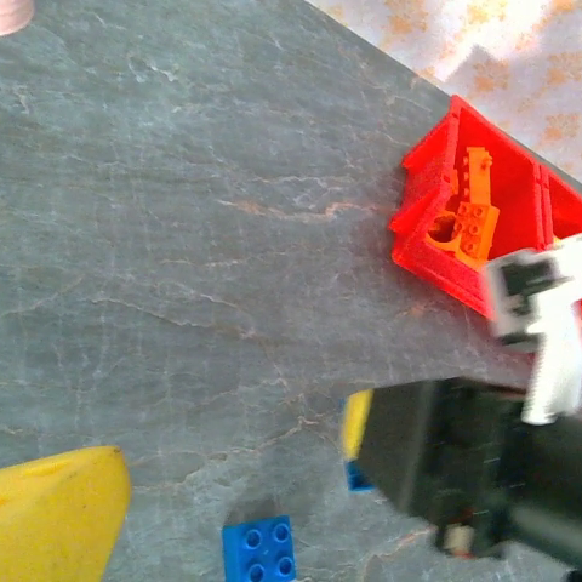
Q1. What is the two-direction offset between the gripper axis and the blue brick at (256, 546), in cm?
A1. 5.1 centimetres to the left / 15.0 centimetres down

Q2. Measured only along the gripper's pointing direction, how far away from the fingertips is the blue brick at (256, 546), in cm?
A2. 9.1 centimetres

